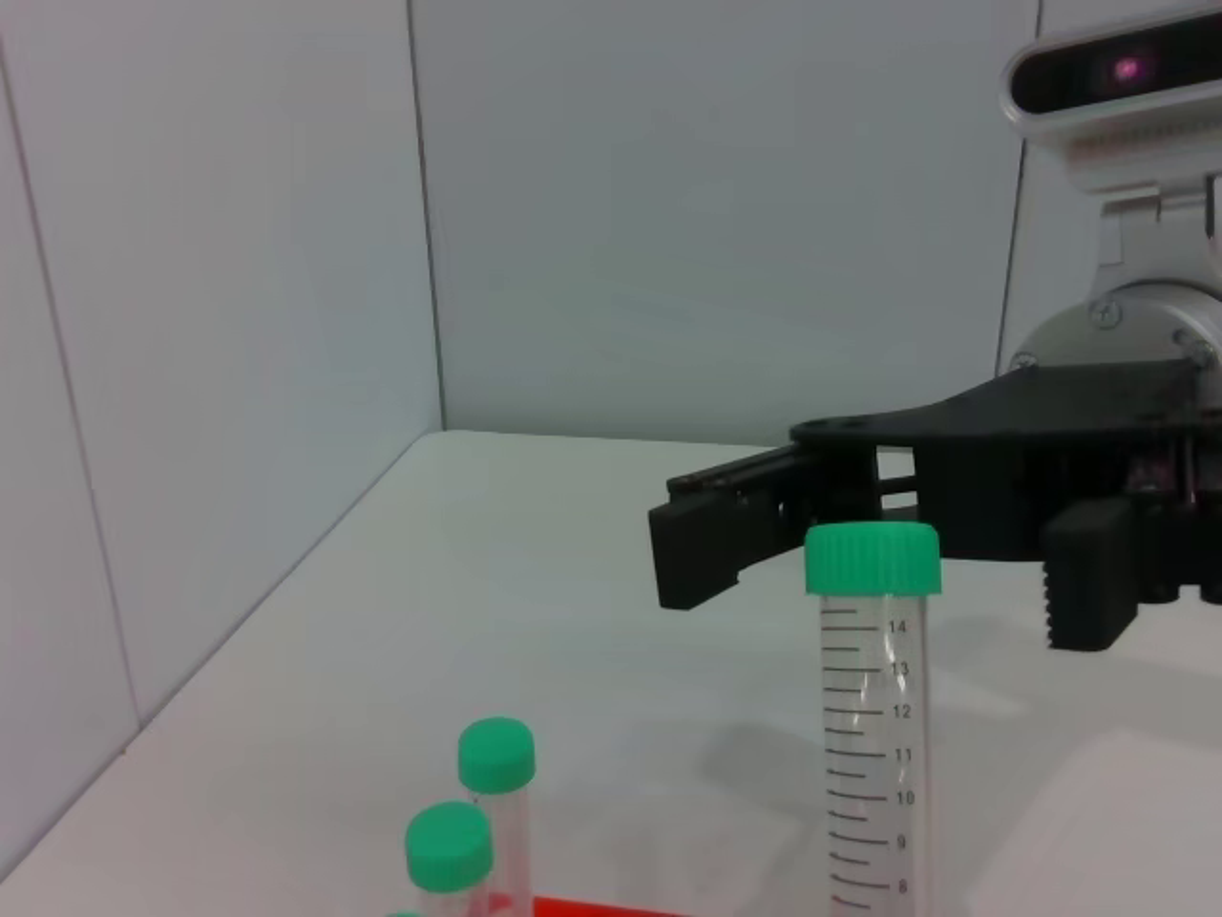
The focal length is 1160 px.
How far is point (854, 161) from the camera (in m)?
0.706
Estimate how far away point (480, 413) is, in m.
0.827
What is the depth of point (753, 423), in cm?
79.0
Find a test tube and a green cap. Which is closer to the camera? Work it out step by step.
Test tube: pixel (493, 746), depth ≈ 31.1 cm
Green cap: pixel (447, 841), depth ≈ 27.7 cm
Depths: 27.7 < 31.1
Answer: green cap
